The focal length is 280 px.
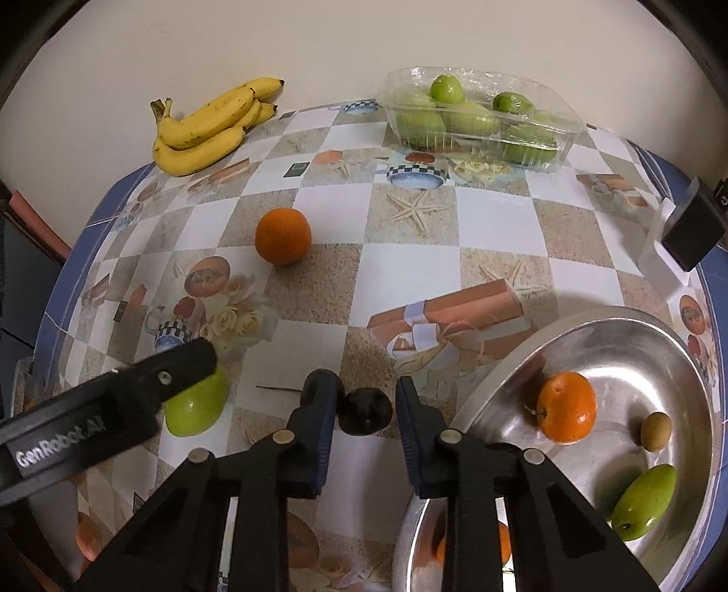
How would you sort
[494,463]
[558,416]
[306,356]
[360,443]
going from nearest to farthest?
[494,463] < [558,416] < [360,443] < [306,356]

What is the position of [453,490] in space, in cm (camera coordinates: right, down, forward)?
(2.6, 5.0, 6.5)

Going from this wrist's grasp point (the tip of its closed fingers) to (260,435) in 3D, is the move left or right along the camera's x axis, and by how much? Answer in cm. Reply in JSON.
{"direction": "left", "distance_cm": 6.3}

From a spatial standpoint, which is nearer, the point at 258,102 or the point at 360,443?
the point at 360,443

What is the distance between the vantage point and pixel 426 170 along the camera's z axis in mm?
214

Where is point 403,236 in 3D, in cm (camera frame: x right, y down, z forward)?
(2.9, -5.4, 18.9)

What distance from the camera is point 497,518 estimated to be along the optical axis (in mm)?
45

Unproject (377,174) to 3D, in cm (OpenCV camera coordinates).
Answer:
(1.3, -12.0, 22.0)

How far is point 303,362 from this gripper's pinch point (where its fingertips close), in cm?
5.2

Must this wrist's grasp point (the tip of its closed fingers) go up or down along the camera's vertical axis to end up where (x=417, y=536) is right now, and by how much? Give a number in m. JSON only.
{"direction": "down", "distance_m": 0.057}

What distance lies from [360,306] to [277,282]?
0.066m

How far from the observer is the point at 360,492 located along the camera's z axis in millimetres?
128

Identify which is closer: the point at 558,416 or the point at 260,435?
the point at 558,416

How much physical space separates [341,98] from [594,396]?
1.396ft

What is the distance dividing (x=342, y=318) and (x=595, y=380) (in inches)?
6.53

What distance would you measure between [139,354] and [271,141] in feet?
0.942

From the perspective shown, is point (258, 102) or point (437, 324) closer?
point (437, 324)

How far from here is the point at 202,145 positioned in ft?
0.912

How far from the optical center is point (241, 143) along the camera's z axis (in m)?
0.312

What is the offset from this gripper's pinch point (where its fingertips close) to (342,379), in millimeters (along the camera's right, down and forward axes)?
(-13, 1, 28)

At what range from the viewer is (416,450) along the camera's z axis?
0.077 metres

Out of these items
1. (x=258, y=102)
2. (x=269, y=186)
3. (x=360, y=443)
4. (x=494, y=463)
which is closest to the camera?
(x=494, y=463)

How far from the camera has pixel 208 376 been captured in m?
0.115

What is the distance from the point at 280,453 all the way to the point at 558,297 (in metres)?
0.180

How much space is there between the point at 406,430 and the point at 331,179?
0.216 m

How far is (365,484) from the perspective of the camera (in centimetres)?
13.0

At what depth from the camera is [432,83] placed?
0.747 feet
